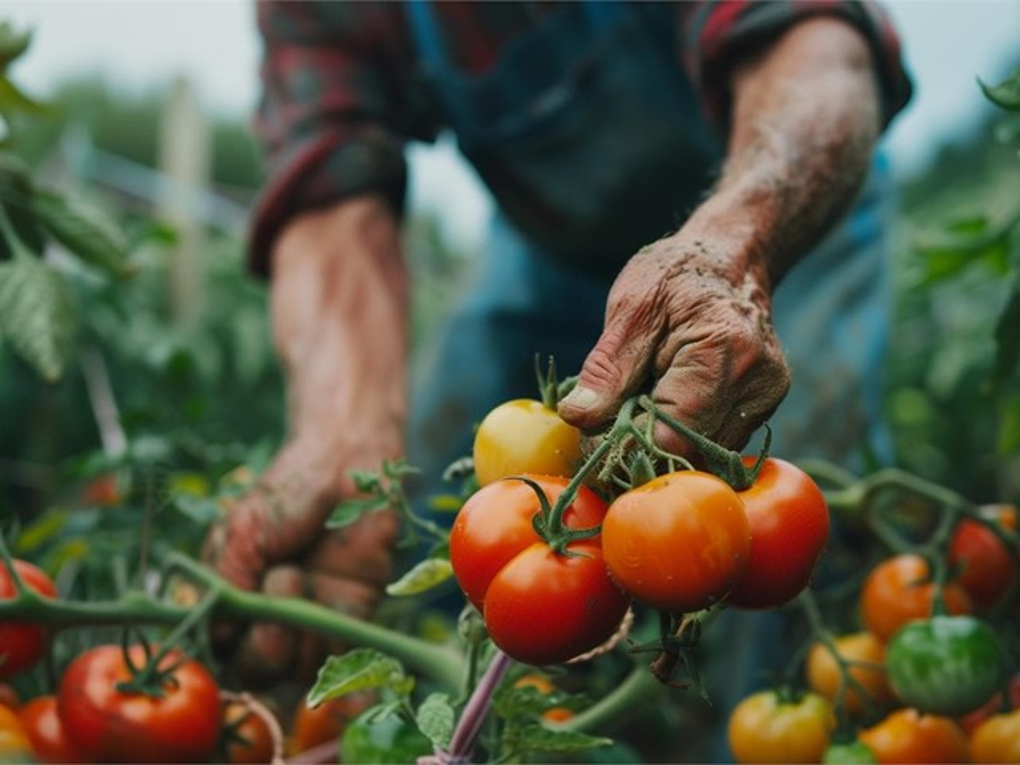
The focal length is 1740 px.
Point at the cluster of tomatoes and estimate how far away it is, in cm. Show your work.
Location: (619, 537)
Opposite edges: (450, 537), (826, 541)
Size in the image = √((826 − 450)² + (541 − 537)²) = 376 px
Actual size ≈ 15.2 cm
Depth = focal length × actual size ÷ size in the image = 1740 × 15.2 ÷ 376 = 70.3 cm
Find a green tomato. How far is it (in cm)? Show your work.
Location: (945, 665)
Opposite edges: (886, 665), (1003, 663)
Size in the image = √((1003 − 886)² + (665 − 663)²) = 117 px
Actual size ≈ 5.9 cm
Depth = focal length × actual size ÷ size in the image = 1740 × 5.9 ÷ 117 = 87.7 cm
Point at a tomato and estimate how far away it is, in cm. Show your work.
Location: (509, 528)
Opposite edges: (450, 561), (584, 486)
Size in the image = √((584 − 450)² + (561 − 486)²) = 154 px
Actual size ≈ 6.3 cm
Depth = focal length × actual size ÷ size in the image = 1740 × 6.3 ÷ 154 = 71.2 cm
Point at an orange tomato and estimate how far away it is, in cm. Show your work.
Location: (904, 595)
Opposite edges: (861, 603), (961, 587)
Size in the image = √((961 − 861)² + (603 − 587)²) = 101 px
Actual size ≈ 5.7 cm
Depth = focal length × actual size ÷ size in the image = 1740 × 5.7 ÷ 101 = 98.2 cm
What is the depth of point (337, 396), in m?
1.20
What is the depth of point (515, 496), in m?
0.72
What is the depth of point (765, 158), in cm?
92.0
